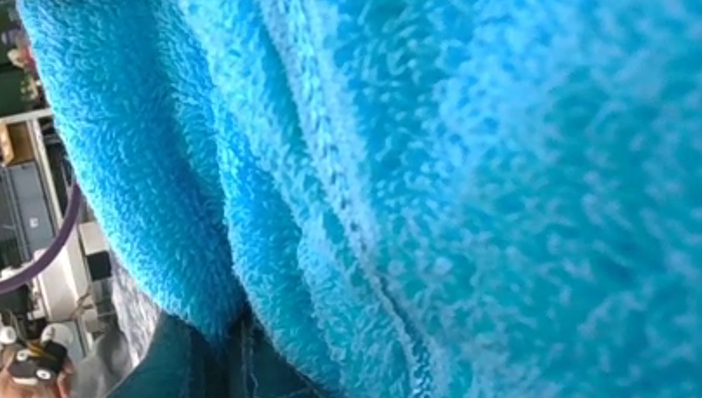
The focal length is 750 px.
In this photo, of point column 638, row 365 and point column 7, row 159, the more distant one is point column 7, row 159.
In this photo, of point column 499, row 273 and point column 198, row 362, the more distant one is point column 198, row 362.
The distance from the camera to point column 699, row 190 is 5.5 cm.
